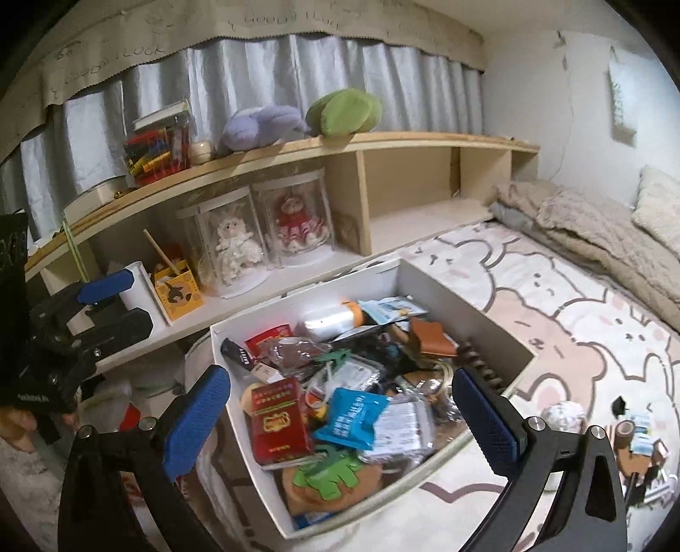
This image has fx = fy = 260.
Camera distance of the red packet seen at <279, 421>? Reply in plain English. About 22.9 cm from the camera.
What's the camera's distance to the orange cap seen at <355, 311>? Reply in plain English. 37.7 cm, roughly.
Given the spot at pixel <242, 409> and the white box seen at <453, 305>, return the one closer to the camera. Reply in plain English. The closer one is the spot at pixel <242, 409>.
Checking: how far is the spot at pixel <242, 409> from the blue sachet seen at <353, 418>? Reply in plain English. ~13.6 cm
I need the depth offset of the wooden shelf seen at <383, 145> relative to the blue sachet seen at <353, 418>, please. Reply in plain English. 27.3 cm behind.
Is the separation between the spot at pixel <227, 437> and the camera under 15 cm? no
